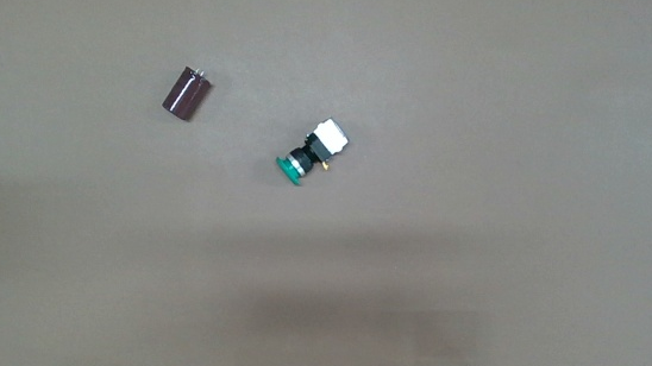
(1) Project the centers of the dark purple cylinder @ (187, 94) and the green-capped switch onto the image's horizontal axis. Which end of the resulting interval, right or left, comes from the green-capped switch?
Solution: right
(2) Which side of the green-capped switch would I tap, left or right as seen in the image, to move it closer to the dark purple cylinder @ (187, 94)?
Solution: right
